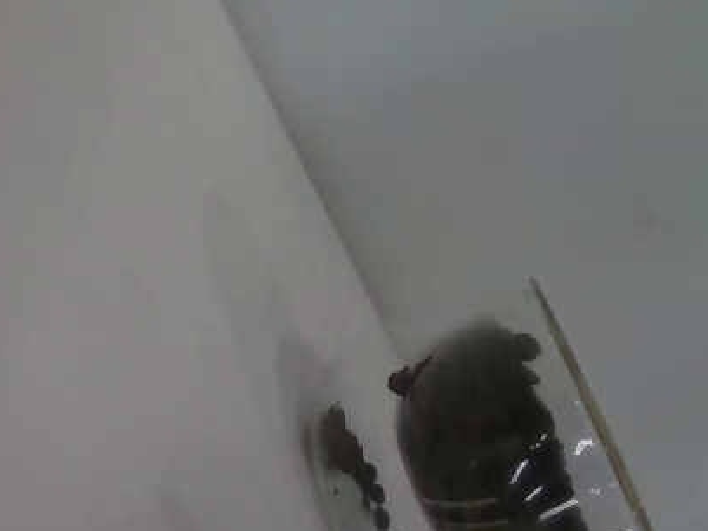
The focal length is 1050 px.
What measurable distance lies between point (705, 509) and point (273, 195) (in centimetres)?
39.2

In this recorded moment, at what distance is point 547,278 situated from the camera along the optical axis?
594 mm

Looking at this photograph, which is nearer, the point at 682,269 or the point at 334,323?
the point at 334,323

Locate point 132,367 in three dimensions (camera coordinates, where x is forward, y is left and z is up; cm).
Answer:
(19.5, 4.1, -1.9)

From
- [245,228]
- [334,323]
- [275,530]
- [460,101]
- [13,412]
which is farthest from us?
[460,101]

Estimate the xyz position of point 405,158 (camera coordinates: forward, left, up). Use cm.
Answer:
(55.5, -2.7, 5.6)

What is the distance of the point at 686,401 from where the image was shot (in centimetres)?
63.6

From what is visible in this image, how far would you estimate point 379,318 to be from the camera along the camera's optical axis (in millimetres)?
595

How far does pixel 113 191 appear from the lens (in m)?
0.226

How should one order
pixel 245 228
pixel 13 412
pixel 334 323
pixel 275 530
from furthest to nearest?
1. pixel 334 323
2. pixel 245 228
3. pixel 275 530
4. pixel 13 412

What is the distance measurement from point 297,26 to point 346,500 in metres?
0.289

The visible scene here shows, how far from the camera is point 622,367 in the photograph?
62.3 centimetres

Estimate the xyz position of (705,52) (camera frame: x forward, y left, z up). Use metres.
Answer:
(0.543, -0.176, 0.107)

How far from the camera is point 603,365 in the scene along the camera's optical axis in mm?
622

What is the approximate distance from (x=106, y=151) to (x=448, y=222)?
0.358 meters

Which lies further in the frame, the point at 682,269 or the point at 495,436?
the point at 682,269

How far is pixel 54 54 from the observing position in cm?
22.6

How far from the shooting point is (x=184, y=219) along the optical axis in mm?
273

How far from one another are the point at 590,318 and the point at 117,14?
38.5 cm

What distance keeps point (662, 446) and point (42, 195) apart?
20.98 inches

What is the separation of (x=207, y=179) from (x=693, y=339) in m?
0.388

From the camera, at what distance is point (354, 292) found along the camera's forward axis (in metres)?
0.531

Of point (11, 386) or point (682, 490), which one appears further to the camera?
point (682, 490)
